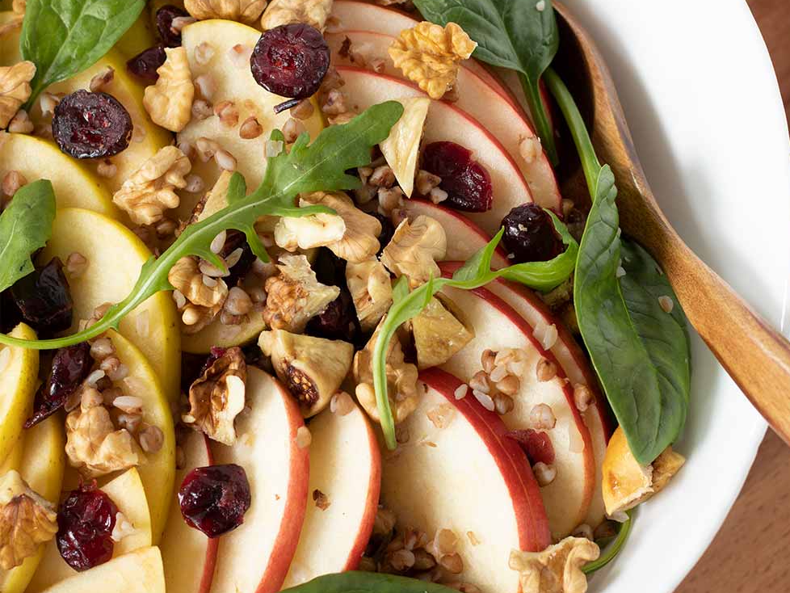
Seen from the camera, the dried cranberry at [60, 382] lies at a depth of 379 mm.
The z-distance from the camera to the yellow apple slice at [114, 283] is 391 mm.
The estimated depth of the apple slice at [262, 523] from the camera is 382 mm.
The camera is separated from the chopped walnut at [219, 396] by 384 mm.
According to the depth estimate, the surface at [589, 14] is 426 mm from the camera.
